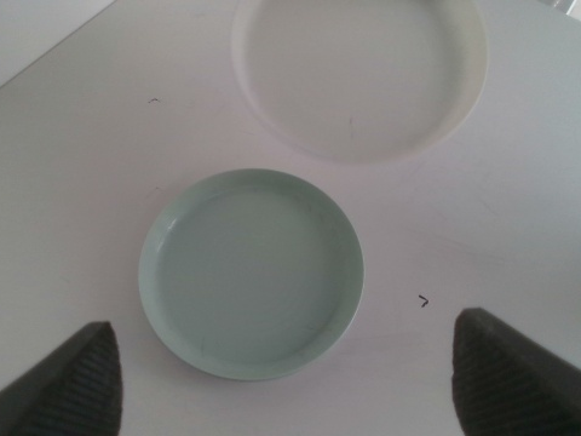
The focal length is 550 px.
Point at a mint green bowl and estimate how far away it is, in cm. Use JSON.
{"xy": [252, 270], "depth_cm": 48.2}
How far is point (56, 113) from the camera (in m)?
0.59
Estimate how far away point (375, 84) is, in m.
0.59
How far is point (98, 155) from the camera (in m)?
0.56
